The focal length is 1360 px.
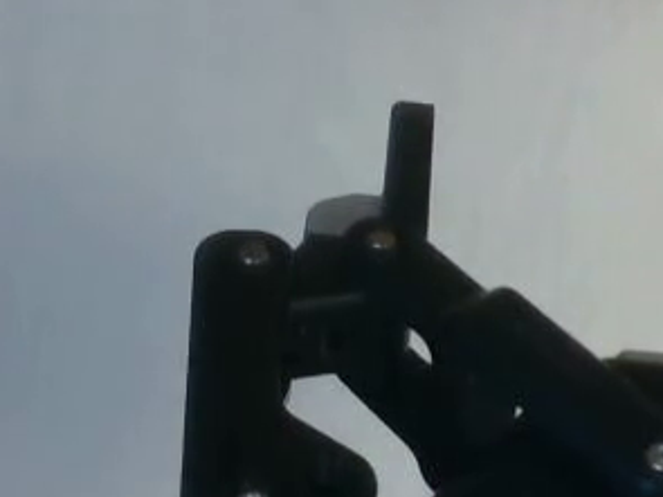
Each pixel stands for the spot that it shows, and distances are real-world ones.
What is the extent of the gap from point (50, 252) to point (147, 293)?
3.3 cm

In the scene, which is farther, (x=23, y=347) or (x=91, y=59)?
(x=23, y=347)

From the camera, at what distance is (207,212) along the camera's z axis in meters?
0.443

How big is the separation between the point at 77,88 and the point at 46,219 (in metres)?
0.045

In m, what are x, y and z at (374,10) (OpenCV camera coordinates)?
(0.013, -0.070, 0.411)

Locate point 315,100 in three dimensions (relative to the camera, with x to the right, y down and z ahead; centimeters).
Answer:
(-0.5, -4.5, 42.4)

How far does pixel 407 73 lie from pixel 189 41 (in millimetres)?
65

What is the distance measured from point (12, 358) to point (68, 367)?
0.018m

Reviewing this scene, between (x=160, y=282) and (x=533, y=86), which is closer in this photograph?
(x=533, y=86)

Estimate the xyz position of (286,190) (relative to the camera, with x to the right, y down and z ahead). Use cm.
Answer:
(-1.4, -1.8, 43.7)

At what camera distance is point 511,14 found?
1.339 ft

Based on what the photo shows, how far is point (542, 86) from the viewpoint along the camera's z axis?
416 mm

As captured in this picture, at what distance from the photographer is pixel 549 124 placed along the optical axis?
420 millimetres

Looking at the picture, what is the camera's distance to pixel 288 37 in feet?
1.369

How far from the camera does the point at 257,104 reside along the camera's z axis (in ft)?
1.399

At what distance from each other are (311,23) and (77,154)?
0.085 m

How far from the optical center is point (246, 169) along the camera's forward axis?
43.6cm

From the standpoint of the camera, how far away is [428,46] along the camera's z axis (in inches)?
16.30

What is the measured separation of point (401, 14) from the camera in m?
0.411

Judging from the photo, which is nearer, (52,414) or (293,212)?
(293,212)

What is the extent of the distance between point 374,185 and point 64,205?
0.098 meters
